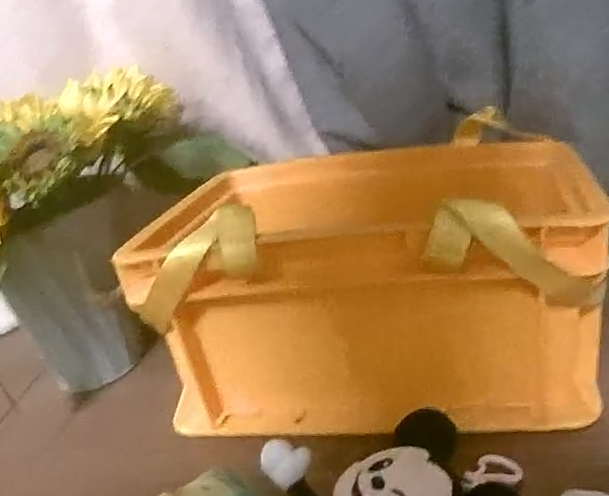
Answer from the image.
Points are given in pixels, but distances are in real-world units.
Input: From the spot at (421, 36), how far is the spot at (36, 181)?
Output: 32.0 centimeters
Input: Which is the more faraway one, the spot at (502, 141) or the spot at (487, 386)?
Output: The spot at (502, 141)
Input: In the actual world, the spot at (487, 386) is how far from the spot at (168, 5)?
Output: 42.3 centimeters
